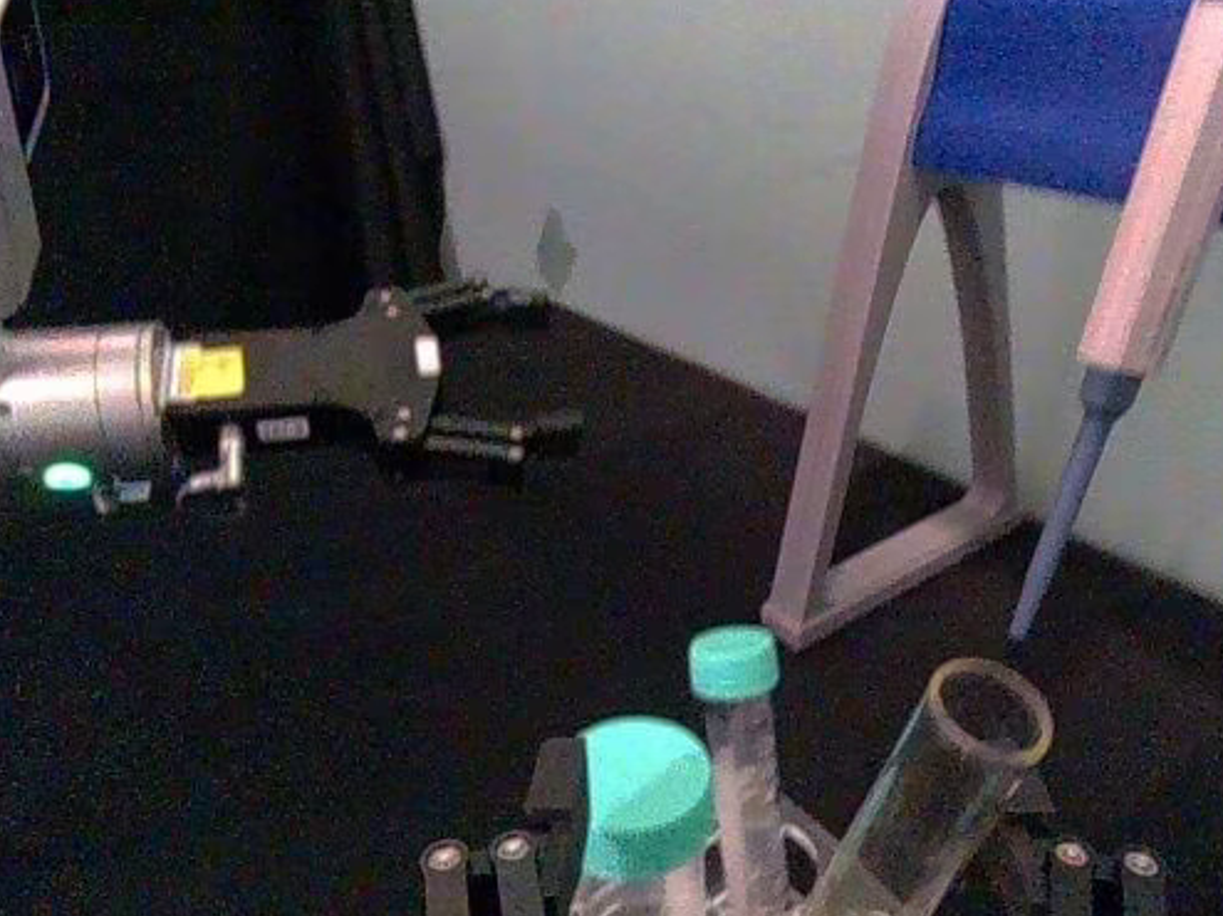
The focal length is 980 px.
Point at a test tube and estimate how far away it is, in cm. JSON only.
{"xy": [924, 850], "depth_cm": 14.3}
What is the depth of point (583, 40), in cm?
71.9
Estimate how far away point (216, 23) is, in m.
0.84
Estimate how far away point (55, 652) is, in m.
0.43
